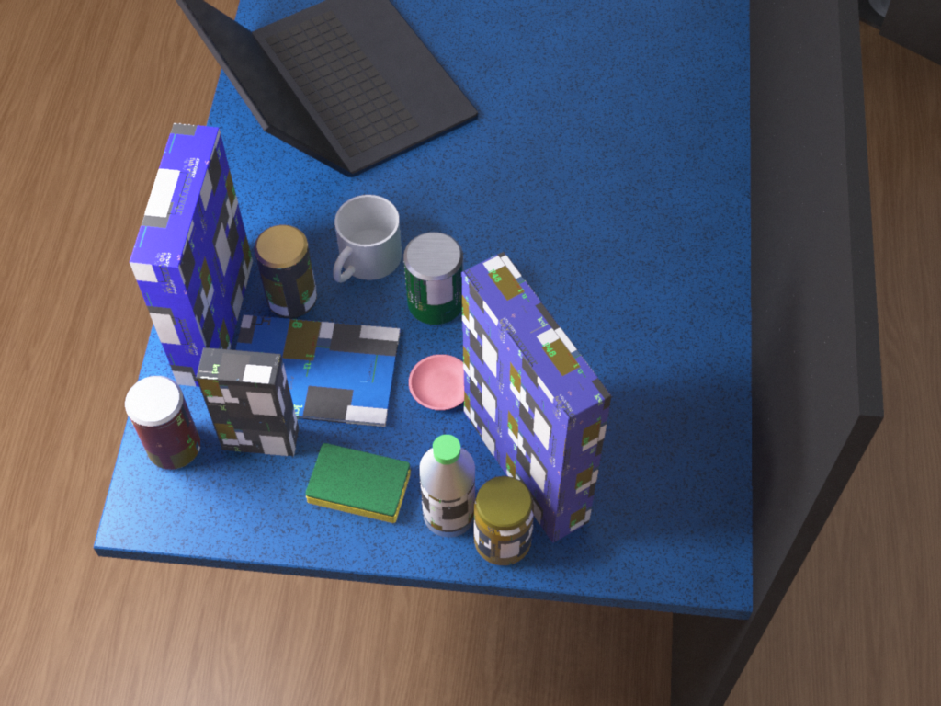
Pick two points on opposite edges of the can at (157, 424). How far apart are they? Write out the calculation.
True span ≈ 6.5 cm
Endpoints: (137, 435), (189, 410)
Span in the image = √((189 − 137)² + (435 − 410)²) = 58 px
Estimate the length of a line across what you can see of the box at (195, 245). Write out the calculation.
True span ≈ 26.8 cm
Endpoints: (166, 357), (222, 142)
Span in the image = √((222 − 166)² + (357 − 142)²) = 222 px
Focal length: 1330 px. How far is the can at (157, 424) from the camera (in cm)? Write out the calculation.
Distance = focal length × true span ÷ span in the image = 1330 × 6.5 ÷ 58 = 149.1 cm
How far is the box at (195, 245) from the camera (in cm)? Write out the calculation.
Distance = focal length × true span ÷ span in the image = 1330 × 26.8 ÷ 222 = 160.6 cm
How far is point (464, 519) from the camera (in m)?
1.540
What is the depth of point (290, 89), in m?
1.907
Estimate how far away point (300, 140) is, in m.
1.745
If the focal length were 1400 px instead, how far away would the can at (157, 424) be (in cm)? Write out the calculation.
Distance = focal length × true span ÷ span in the image = 1400 × 6.5 ÷ 58 = 156.9 cm
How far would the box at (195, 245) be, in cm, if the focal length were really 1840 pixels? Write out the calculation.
Distance = focal length × true span ÷ span in the image = 1840 × 26.8 ÷ 222 = 222.1 cm
